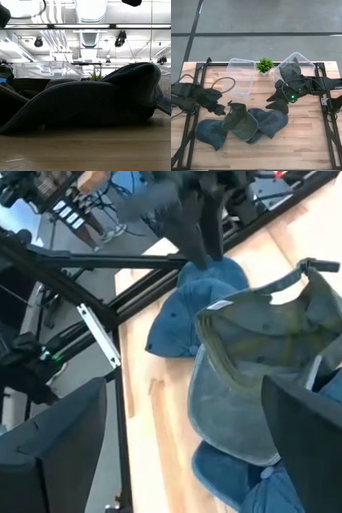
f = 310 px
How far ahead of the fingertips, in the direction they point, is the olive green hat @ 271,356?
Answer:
28.8 cm
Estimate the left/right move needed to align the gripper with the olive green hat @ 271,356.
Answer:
right: 13.8 cm
